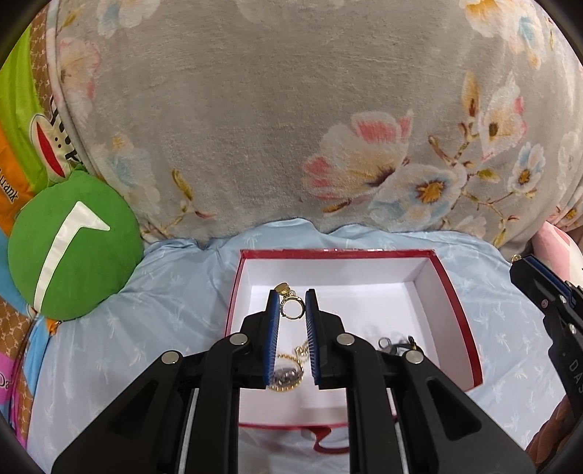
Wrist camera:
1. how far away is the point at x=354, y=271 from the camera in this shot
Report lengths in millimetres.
367 mm.
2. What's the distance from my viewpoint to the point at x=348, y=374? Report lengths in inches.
2.4 in.
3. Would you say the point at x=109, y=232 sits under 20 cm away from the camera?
No.
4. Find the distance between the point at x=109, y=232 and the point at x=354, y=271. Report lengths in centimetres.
49.3 cm.
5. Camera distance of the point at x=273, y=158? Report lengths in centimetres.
34.2 cm.
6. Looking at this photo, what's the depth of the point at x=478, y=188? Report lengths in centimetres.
36.9 cm.
